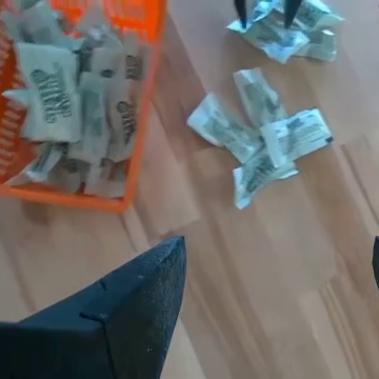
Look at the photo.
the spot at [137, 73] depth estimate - 10.5 inches
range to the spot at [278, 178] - 10.6 inches
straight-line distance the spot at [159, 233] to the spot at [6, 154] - 4.9 inches
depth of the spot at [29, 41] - 9.7 inches
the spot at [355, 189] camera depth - 10.6 inches
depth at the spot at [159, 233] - 10.7 inches
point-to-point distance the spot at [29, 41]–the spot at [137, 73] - 2.7 inches
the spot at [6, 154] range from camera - 10.8 inches
